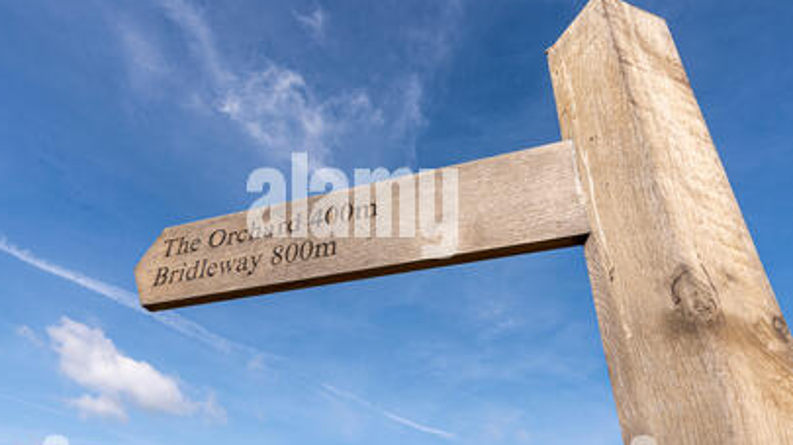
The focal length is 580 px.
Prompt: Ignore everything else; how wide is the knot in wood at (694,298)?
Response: It's about 2.9 cm across.

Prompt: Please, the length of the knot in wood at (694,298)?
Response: Roughly 4.5 cm.

